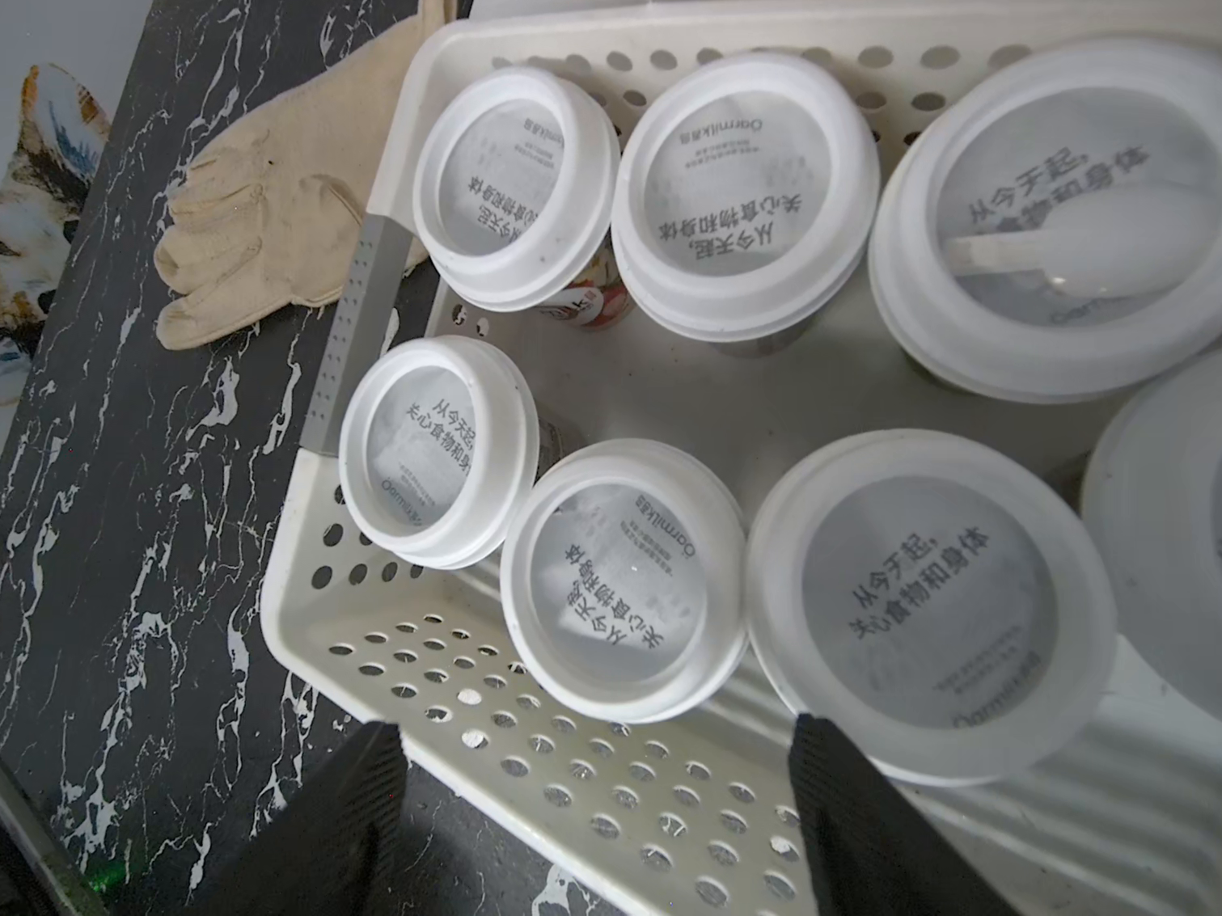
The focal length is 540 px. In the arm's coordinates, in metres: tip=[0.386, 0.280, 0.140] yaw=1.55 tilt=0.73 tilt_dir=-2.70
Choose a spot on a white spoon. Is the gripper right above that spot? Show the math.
White spoon: pixel (1125, 240)
Spot straight below the gripper: (667, 688)
Error right in the image ≈ 0.100 m
Error up in the image ≈ 0.093 m
Image right, in the arm's axes = (cos(yaw), sin(yaw)) = (cos(1.55), sin(1.55)) = (0.021, 1.000)
Image up, in the arm's axes = (-sin(yaw), cos(yaw)) = (-1.000, 0.021)
Move = error right × image right + error up × image up = 0.100 × (0.021, 1.000) + 0.093 × (-1.000, 0.021) = (-0.091, 0.102) m
New position = tip + move = (0.386, 0.280) + (-0.091, 0.102) = (0.295, 0.382) m
Length of the move = √((-0.091)² + 0.102²) = 0.137 m
Lined up (within 0.02 m)? 0.137 ≥ 0.02, so no
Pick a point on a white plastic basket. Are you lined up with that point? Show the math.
White plastic basket: pixel (1152, 820)
Spot straight below the gripper: (667, 688)
Error right in the image ≈ 0.121 m
Error up in the image ≈ -0.036 m
Image right, in the arm's axes = (cos(yaw), sin(yaw)) = (cos(1.55), sin(1.55)) = (0.021, 1.000)
Image up, in the arm's axes = (-sin(yaw), cos(yaw)) = (-1.000, 0.021)
Move = error right × image right + error up × image up = 0.121 × (0.021, 1.000) + (-0.036) × (-1.000, 0.021) = (0.039, 0.120) m
New position = tip + move = (0.386, 0.280) + (0.039, 0.120) = (0.425, 0.400) m
Length of the move = √(0.039² + 0.120²) = 0.126 m
Lined up (within 0.02 m)? 0.126 ≥ 0.02, so no
